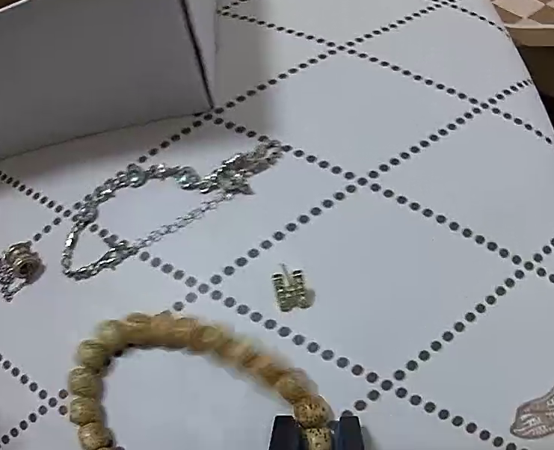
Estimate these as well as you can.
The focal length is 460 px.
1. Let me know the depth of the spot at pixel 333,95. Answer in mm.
173 mm
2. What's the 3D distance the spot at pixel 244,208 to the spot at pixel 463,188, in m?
0.075 m
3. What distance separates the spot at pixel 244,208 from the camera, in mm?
154 mm
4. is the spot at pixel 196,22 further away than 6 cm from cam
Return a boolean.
true
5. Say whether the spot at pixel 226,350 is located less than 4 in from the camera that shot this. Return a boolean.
false
